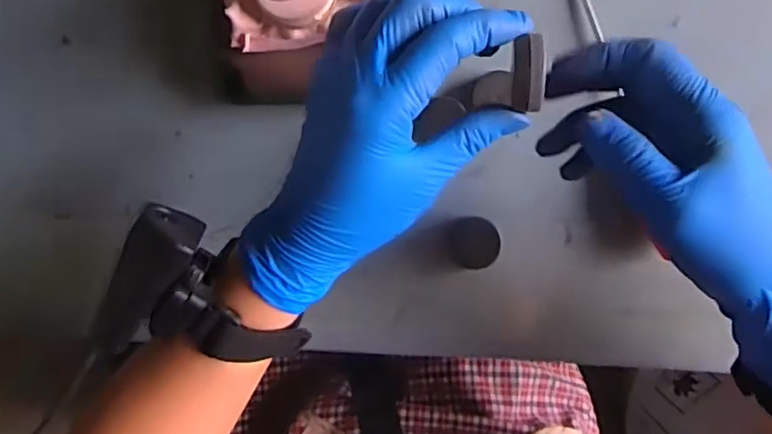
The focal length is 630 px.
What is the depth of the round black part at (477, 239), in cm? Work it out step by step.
Opposite edges: (447, 242), (501, 242)
Actual size ≈ 3.5 cm
Size in pixels = 501 - 447 = 54 px
Depth = focal length × actual size / size in pixels = 630 × 3.5 / 54 = 40.8 cm
